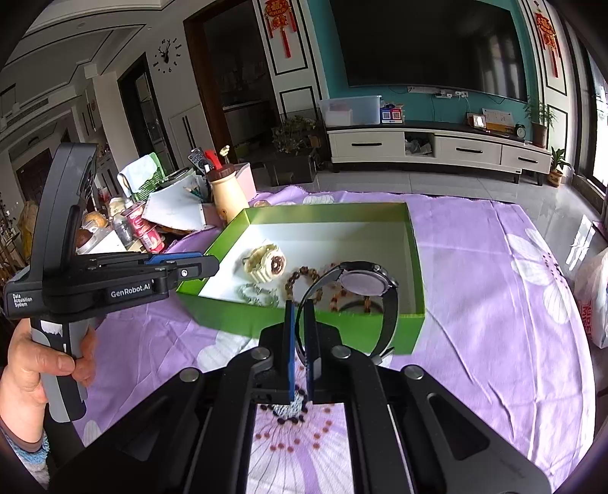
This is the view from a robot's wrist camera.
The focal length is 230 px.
[request] Tell me how far into the scene the black watch seen at column 364, row 283 sits, measured from the camera. Measure in inches. Leave out the unit.
[reply] 5.2
[request] What's the range from the camera to the surface at column 210, row 312 in inches? Leave out the unit.
[reply] 10.0
[request] What depth would a depth sensor at the camera report for the surface at column 237, row 235 in inches? Leave out the unit.
[reply] 15.1
[request] Which is farther from the spot the photo was taken from, the surface at column 182, row 349 or the surface at column 471, row 241?
[reply] surface at column 471, row 241
[request] What's the as-the-crow-flies distance from the black watch seen at column 364, row 283 to the surface at column 182, row 349 in inches? Leave out the unit.
[reply] 10.5
[request] Checking: how far is the surface at column 237, row 235 from the surface at column 450, row 328 in inches? Leave out the unit.
[reply] 13.6
[request] Tell me: the surface at column 338, row 116 or the surface at column 175, row 113, which is nearer the camera?
[reply] surface at column 338, row 116
